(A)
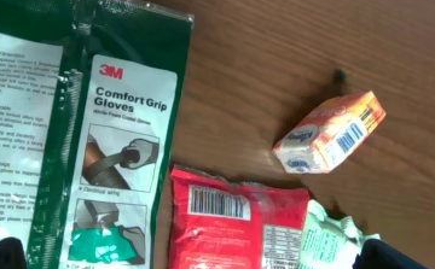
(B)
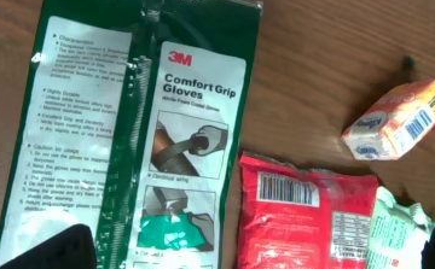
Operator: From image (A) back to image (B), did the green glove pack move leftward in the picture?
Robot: No
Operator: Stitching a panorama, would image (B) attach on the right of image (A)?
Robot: No
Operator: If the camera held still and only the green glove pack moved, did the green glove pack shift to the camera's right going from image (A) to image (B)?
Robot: Yes
